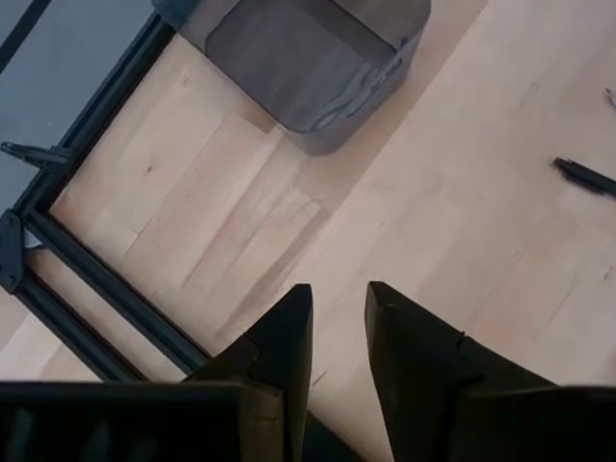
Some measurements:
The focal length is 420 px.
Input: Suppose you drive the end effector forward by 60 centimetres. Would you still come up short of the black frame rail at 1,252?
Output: No.
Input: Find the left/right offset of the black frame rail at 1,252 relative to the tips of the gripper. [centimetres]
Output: Left: 28.9 centimetres.
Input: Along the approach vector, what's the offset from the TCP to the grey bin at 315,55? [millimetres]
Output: 319 millimetres.
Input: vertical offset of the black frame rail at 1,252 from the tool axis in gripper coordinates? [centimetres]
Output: Down: 9.3 centimetres.
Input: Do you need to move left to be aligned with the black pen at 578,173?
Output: No.
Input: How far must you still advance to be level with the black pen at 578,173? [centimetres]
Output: 22.2 centimetres.
